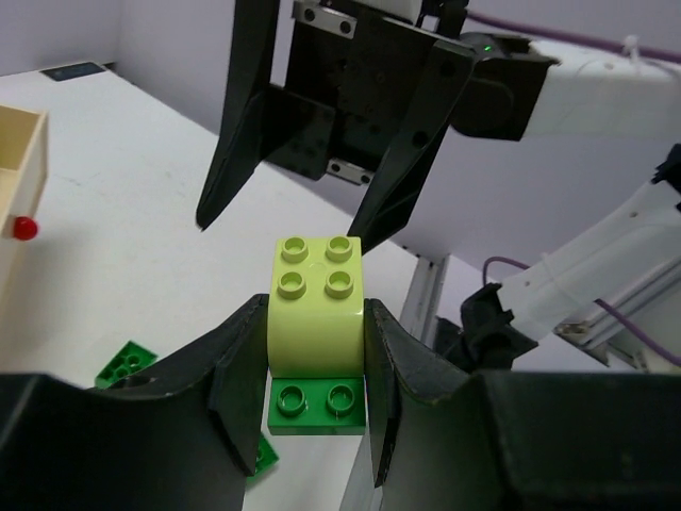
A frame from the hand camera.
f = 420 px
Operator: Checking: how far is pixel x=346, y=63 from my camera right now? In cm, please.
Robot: 21.6 cm
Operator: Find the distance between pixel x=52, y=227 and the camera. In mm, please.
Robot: 477 mm
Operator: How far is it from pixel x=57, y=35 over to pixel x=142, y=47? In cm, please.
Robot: 14.2 cm
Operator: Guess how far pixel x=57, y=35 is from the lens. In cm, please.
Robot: 67.0 cm
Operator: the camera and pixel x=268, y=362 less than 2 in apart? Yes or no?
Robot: no
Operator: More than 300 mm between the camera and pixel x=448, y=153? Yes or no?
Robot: yes
